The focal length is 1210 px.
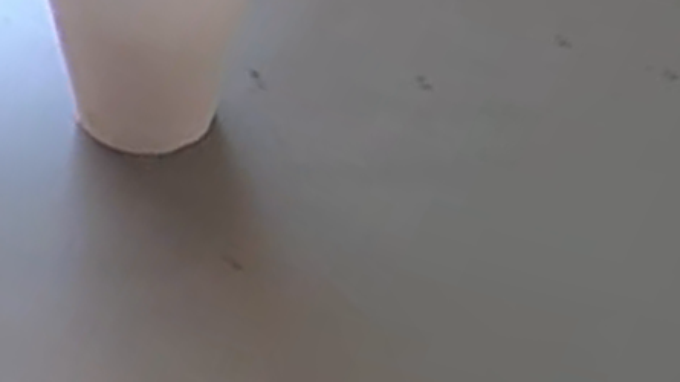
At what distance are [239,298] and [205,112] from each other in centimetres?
7.1

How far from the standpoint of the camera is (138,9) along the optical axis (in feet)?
1.253

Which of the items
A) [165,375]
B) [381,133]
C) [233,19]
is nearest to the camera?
[165,375]

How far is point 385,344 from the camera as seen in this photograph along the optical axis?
0.375 m

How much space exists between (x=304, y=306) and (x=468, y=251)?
2.42 inches

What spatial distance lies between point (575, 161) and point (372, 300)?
0.113 metres

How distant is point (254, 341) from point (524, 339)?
0.085m

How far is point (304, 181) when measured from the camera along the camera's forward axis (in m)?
0.424

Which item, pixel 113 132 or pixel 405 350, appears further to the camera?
pixel 113 132

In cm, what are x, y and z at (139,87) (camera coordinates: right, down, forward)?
(-6.7, -3.5, 40.4)

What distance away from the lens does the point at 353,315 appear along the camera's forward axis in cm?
38.3

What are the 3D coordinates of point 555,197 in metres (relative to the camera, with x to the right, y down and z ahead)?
(0.078, 0.002, 0.444)

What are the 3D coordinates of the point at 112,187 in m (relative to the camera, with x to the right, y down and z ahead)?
(-0.077, -0.001, 0.408)

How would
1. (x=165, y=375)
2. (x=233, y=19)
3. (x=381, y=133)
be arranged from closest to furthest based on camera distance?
1. (x=165, y=375)
2. (x=233, y=19)
3. (x=381, y=133)

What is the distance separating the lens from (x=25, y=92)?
1.440 feet

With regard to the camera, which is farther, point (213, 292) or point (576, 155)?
point (576, 155)

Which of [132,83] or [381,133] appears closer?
[132,83]

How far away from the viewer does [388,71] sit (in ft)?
1.533

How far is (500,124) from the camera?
1.504ft

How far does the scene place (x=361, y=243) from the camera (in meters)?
0.407

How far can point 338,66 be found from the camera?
465 millimetres

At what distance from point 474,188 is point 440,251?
1.44 inches

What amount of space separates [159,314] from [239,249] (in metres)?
0.039
